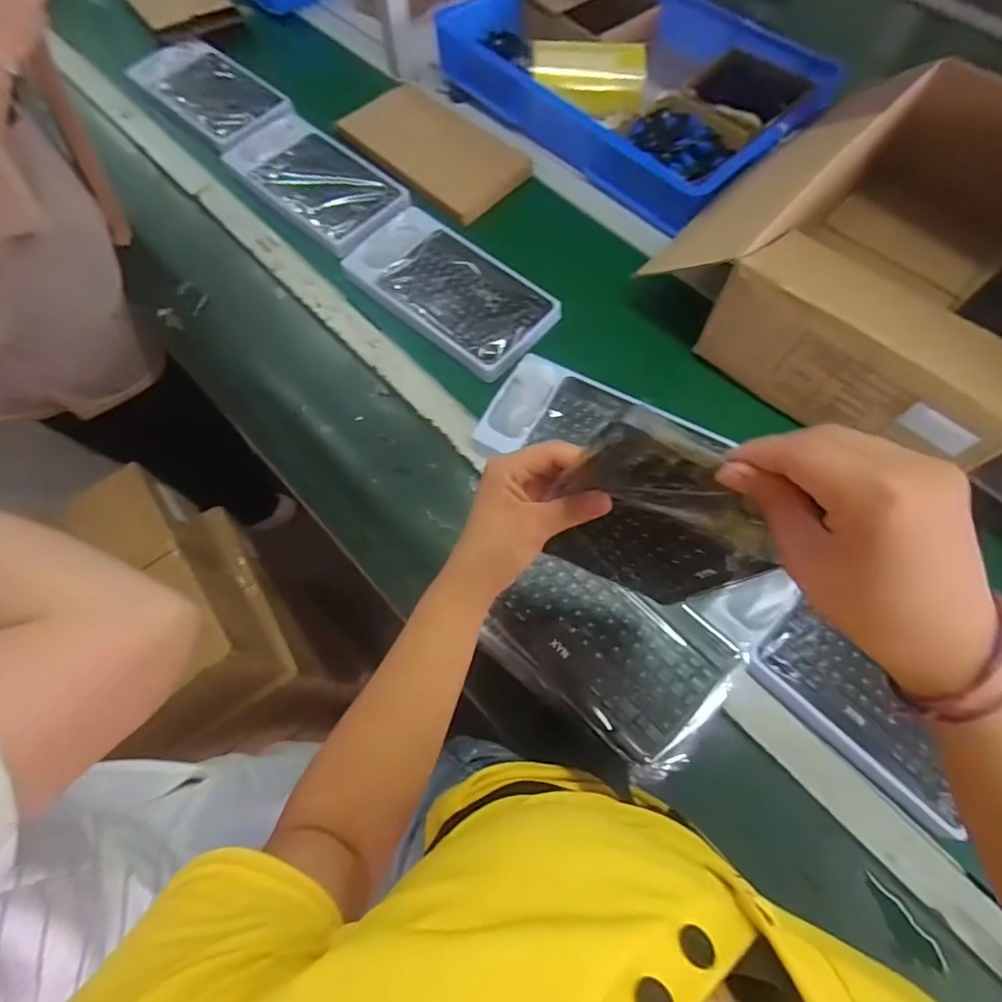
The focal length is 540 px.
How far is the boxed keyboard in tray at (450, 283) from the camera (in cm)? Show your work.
Edge pixels: (374, 231), (532, 347)
True span ≈ 30.4 cm
Span in pixels = √((532 - 374)² + (347 - 231)²) = 196 px
Distance from the camera = focal length · true span / span in pixels = 540 · 30.4 / 196 = 83.8 cm
